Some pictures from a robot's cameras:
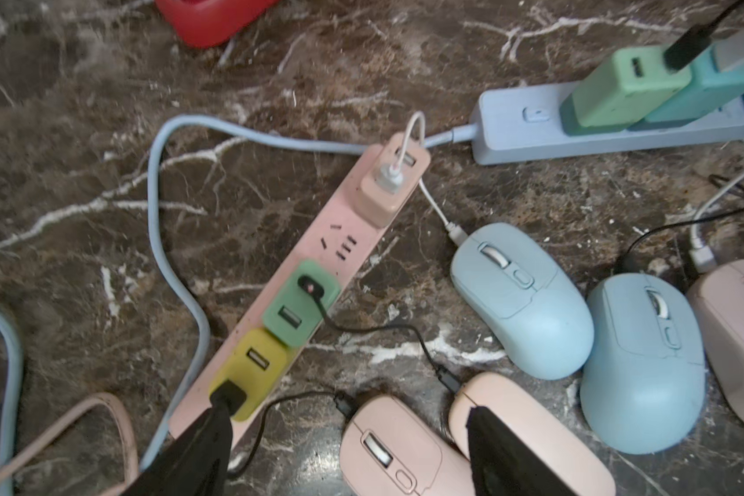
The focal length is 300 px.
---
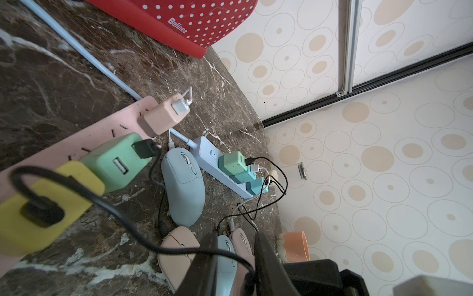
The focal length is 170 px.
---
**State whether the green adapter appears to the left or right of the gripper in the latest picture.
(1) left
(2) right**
1

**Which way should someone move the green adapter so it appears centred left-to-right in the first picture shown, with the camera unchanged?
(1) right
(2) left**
2

